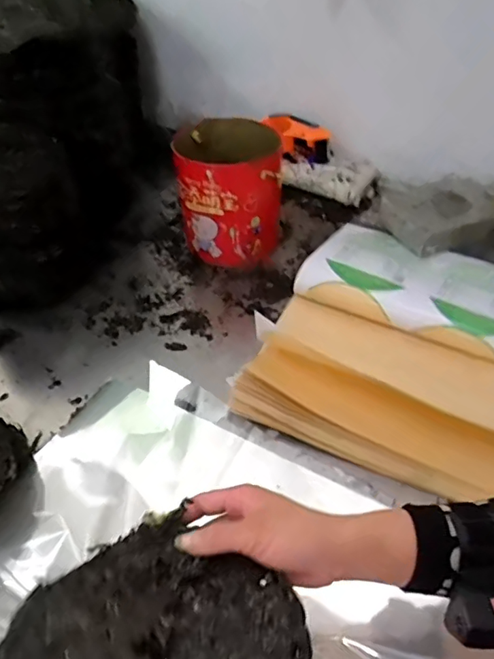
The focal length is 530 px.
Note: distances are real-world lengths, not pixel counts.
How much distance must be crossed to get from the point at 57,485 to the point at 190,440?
0.167m

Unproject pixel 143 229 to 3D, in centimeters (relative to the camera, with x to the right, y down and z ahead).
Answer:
(-19.7, -19.1, 100.8)

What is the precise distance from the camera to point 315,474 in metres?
0.612

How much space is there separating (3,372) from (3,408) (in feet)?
0.213

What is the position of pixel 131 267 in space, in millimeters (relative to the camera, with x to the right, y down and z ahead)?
(-199, -107, 910)

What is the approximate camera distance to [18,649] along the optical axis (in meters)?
0.326

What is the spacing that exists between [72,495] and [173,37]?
948mm

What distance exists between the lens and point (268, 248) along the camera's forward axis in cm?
89.4

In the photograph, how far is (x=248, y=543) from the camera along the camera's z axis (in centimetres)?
38.5

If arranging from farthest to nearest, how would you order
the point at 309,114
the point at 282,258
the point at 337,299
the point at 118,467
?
the point at 309,114
the point at 282,258
the point at 337,299
the point at 118,467

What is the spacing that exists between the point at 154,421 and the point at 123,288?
29.4 centimetres

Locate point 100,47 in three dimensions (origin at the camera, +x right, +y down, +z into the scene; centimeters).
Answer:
(-22.4, -43.1, 80.8)

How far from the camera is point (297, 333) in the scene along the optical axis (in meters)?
0.792

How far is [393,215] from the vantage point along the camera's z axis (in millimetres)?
854

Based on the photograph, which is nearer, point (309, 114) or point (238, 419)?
point (238, 419)

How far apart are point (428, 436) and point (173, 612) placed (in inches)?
13.77

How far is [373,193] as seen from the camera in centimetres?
101.5

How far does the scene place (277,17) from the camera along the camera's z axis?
3.216 feet

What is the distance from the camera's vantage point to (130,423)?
26.00 inches

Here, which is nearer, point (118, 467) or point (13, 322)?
point (118, 467)

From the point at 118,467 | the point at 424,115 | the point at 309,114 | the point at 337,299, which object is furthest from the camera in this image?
the point at 309,114

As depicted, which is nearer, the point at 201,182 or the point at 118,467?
the point at 118,467

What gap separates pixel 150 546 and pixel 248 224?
55.0 centimetres
